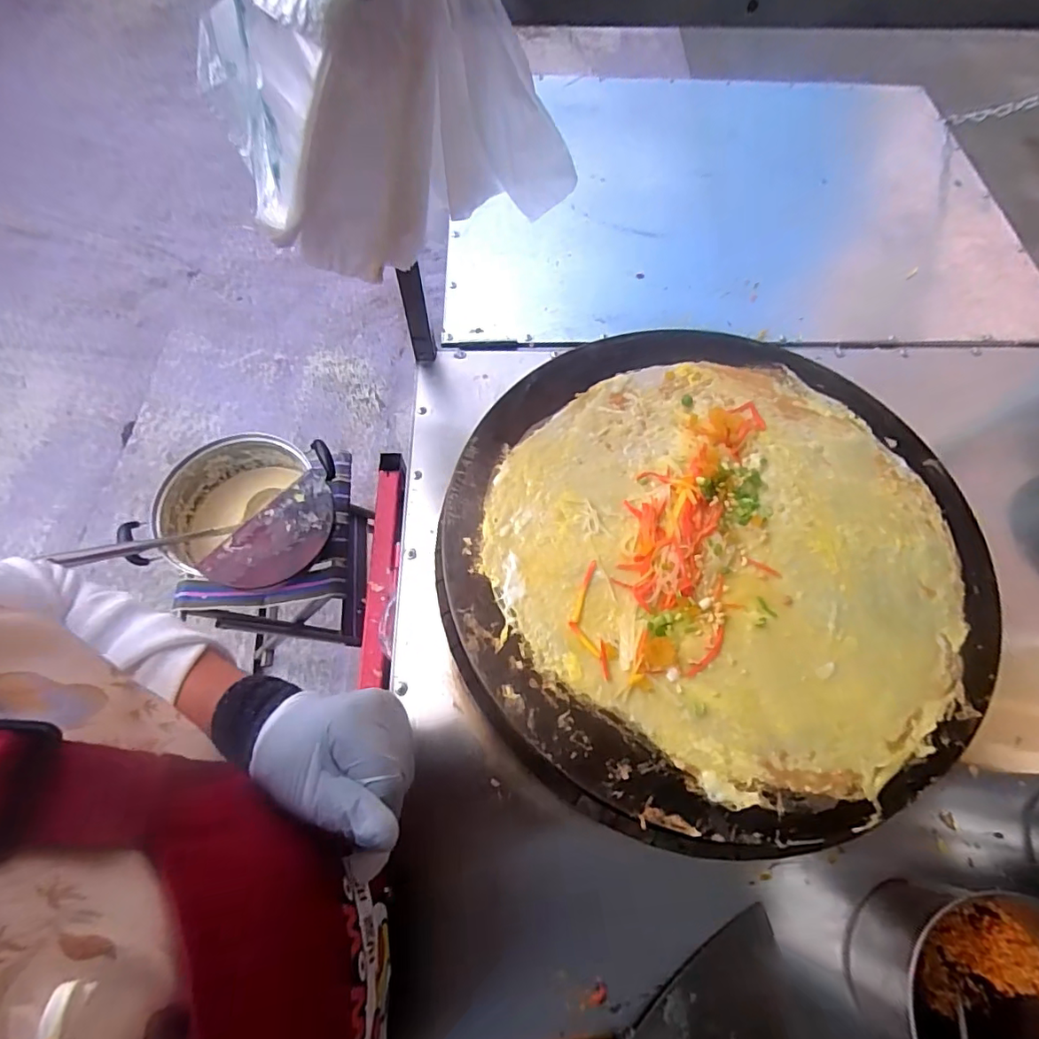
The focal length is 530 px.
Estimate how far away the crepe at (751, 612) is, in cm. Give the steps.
Endpoints: (476, 566), (959, 566)
True size ≈ 38.6 cm
Apparent size = 959 - 476 = 483 px
Depth = focal length · true size / apparent size = 530 · 38.6 / 483 = 42.4 cm
